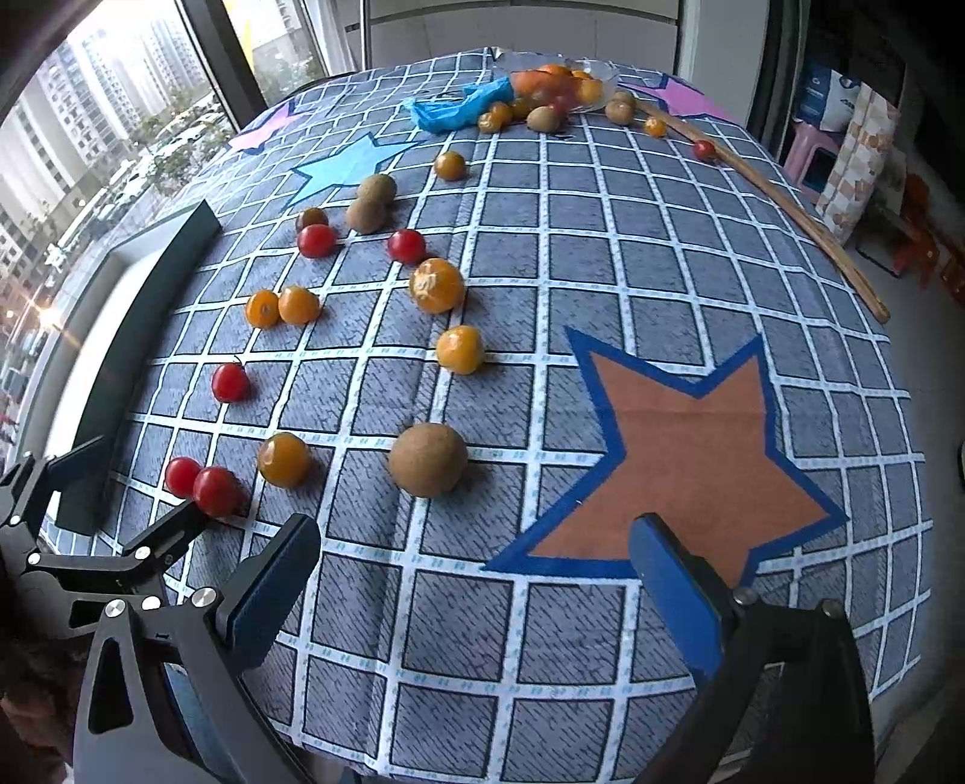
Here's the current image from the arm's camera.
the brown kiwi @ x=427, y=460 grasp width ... 1.0in
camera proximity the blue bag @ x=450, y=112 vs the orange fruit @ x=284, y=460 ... the orange fruit
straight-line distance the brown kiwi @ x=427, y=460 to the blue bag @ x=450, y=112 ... 11.7in
